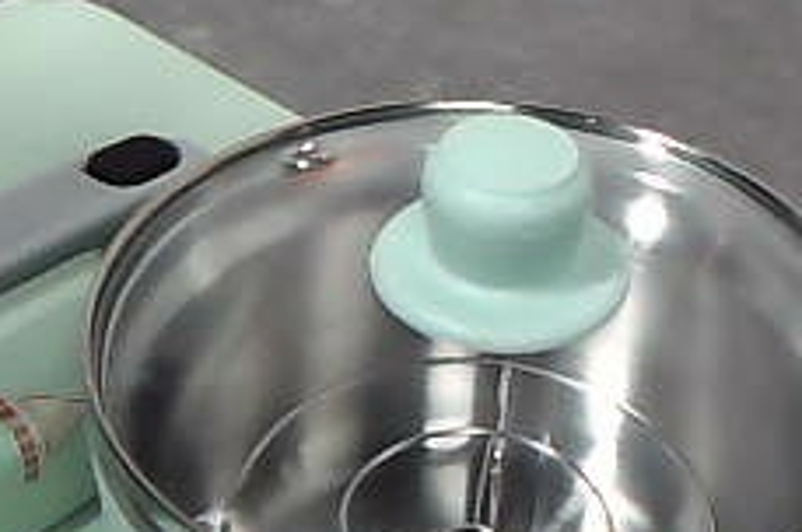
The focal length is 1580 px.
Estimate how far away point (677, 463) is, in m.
0.36
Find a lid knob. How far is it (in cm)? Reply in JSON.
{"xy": [499, 260], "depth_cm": 28.2}
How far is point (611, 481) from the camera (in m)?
0.36
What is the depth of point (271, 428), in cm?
34.7
